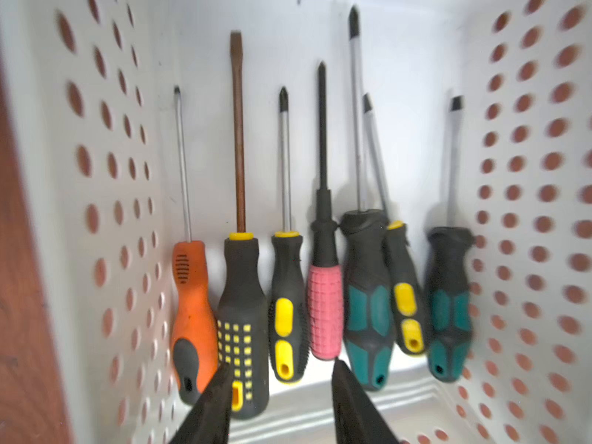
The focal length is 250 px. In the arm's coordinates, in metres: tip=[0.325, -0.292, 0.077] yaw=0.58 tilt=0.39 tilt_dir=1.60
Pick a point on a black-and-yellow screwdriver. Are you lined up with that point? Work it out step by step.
Black-and-yellow screwdriver: pixel (288, 307)
Going straight down, the gripper lands at: (266, 317)
Offset right in the image: about 0.013 m
Offset up in the image: about 0.003 m
Image right, in the arm's axes = (cos(yaw), sin(yaw)) = (cos(0.58), sin(0.58)) = (0.836, 0.548)
Image up, in the arm's axes = (-sin(yaw), cos(yaw)) = (-0.548, 0.836)
Move = offset right * image right + offset up * image up = 0.013 * (0.836, 0.548) + 0.003 * (-0.548, 0.836) = (0.009, 0.010) m
Goal = tip + move = (0.325, -0.292) + (0.009, 0.010) = (0.334, -0.282) m
Length of the move = sqrt(0.009^2 + 0.010^2) = 0.013 m
Lined up (within 0.02 m)? 0.013 < 0.02, so yes
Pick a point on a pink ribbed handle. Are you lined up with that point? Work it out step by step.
Pink ribbed handle: pixel (325, 302)
Going straight down, the gripper lands at: (266, 317)
Offset right in the image: about 0.035 m
Offset up in the image: about 0.004 m
Image right, in the arm's axes = (cos(yaw), sin(yaw)) = (cos(0.58), sin(0.58)) = (0.836, 0.548)
Image up, in the arm's axes = (-sin(yaw), cos(yaw)) = (-0.548, 0.836)
Move = offset right * image right + offset up * image up = 0.035 * (0.836, 0.548) + 0.004 * (-0.548, 0.836) = (0.027, 0.023) m
Goal = tip + move = (0.325, -0.292) + (0.027, 0.023) = (0.352, -0.269) m
Length of the move = sqrt(0.027^2 + 0.023^2) = 0.035 m
Lined up (within 0.02 m)? 0.035 >= 0.02, so no
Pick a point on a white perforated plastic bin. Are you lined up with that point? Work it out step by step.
White perforated plastic bin: pixel (542, 62)
Going straight down, the gripper lands at: (266, 317)
Offset right in the image: about 0.131 m
Offset up in the image: about 0.120 m
Image right, in the arm's axes = (cos(yaw), sin(yaw)) = (cos(0.58), sin(0.58)) = (0.836, 0.548)
Image up, in the arm's axes = (-sin(yaw), cos(yaw)) = (-0.548, 0.836)
Move = offset right * image right + offset up * image up = 0.131 * (0.836, 0.548) + 0.120 * (-0.548, 0.836) = (0.044, 0.172) m
Goal = tip + move = (0.325, -0.292) + (0.044, 0.172) = (0.369, -0.120) m
Length of the move = sqrt(0.044^2 + 0.172^2) = 0.178 m
Lined up (within 0.02 m)? 0.178 >= 0.02, so no
